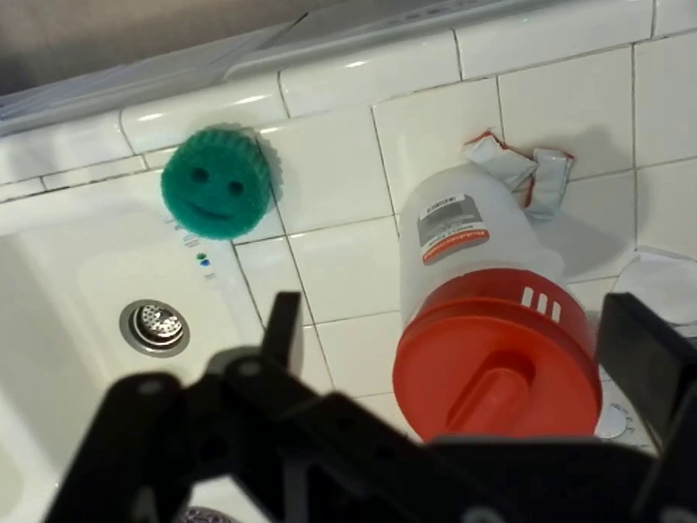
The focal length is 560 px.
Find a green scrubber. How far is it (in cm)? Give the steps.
Pixel: (217, 182)
Edges: (193, 134), (243, 234)
Size in the image = sqrt((243 - 193)^2 + (234 - 134)^2) = 112 px
True size ≈ 9.9 cm
Distance from the camera = focal length * true size / size in the image = 560 * 9.9 / 112 = 49.5 cm
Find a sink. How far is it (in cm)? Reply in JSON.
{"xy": [14, 318], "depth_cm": 78.6}
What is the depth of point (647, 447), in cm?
44.2
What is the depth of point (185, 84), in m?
0.539
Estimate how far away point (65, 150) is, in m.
0.533
